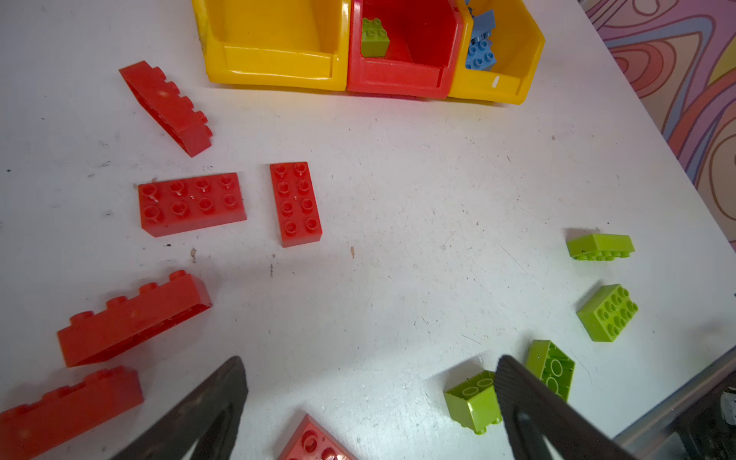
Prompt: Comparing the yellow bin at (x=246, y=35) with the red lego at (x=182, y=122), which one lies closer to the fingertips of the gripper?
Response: The red lego.

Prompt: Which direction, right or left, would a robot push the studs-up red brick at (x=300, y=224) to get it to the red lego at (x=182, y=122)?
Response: Left.

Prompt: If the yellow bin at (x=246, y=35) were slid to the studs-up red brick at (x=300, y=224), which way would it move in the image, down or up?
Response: Down.

